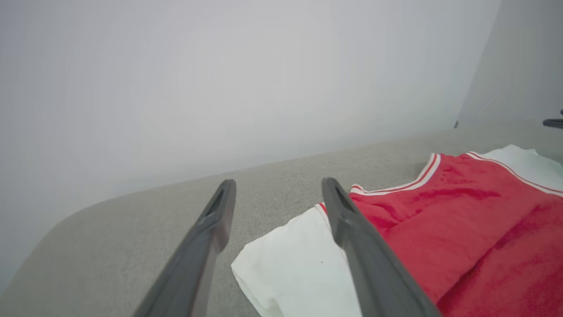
What's the distance from my viewpoint to the garment at x=440, y=228 in centimeters? Tell me briefly.

Somewhere near 22.4cm.

Work out how far the point at x=307, y=259 is from the camera's viewpoint. Report lengths in centimeters. Answer in a sentence.

I'd estimate 22.7cm.

Compared with the point at x=513, y=237, is the point at x=179, y=100 closer to the camera? True or false?

False

Say how far the garment at x=440, y=228 is from the point at x=203, y=115. Report lengths in centimeters. Answer in a sentence.

I get 42.7cm.

